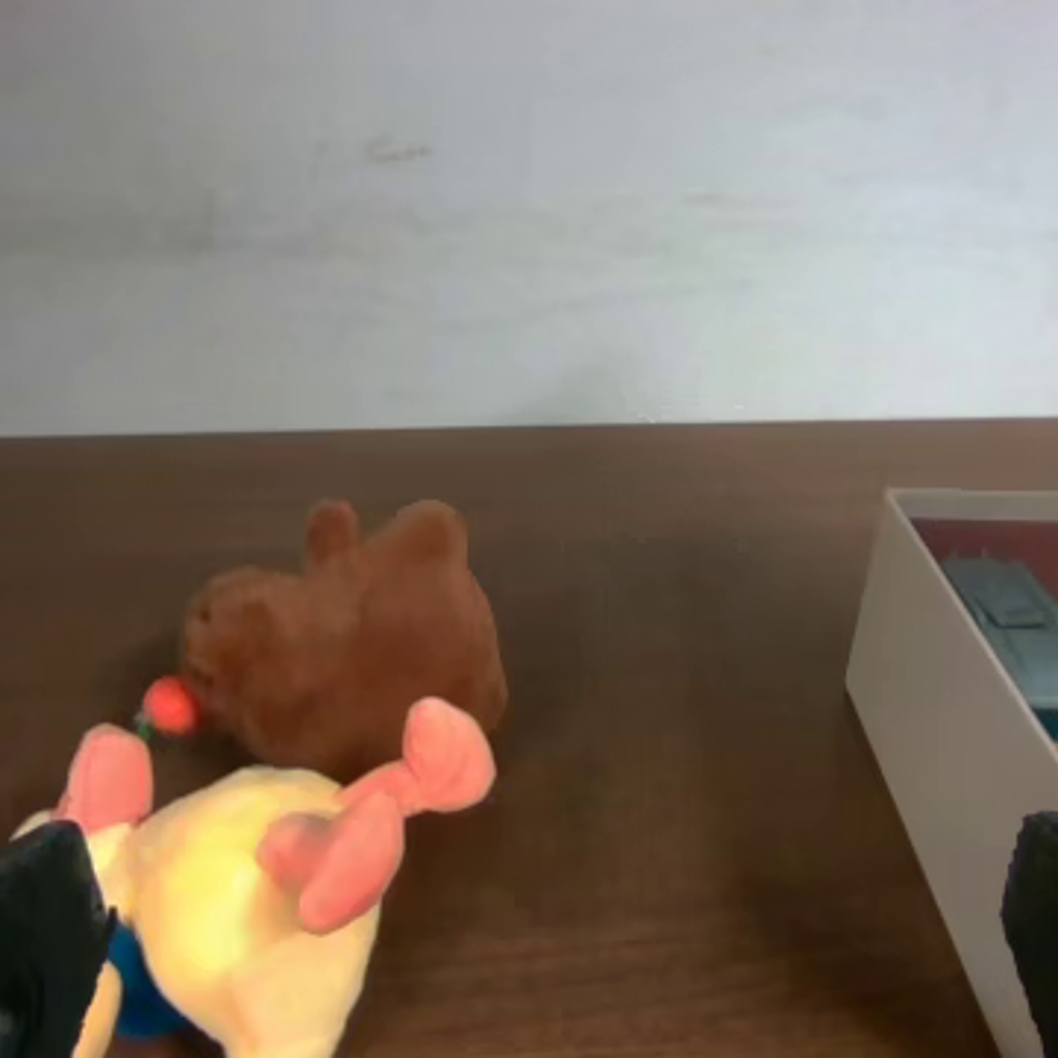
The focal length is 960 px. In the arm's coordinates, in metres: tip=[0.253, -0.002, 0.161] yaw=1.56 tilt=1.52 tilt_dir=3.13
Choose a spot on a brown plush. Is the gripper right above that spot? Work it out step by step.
Brown plush: at (330, 645)
Spot straight below the gripper: below the image
Error right in the image ≈ -0.076 m
Error up in the image ≈ 0.197 m
Image right, in the arm's axes = (cos(yaw), sin(yaw)) = (cos(1.56), sin(1.56)) = (0.011, 1.000)
Image up, in the arm's axes = (-sin(yaw), cos(yaw)) = (-1.000, 0.011)
Move = error right × image right + error up × image up = -0.076 × (0.011, 1.000) + 0.197 × (-1.000, 0.011) = (-0.198, -0.074) m
Goal = tip + move = (0.253, -0.002) + (-0.198, -0.074) = (0.055, -0.076) m
Distance to move = √((-0.198)² + (-0.074)²) = 0.211 m
Lined up (within 0.02 m)? 0.211 ≥ 0.02, so no
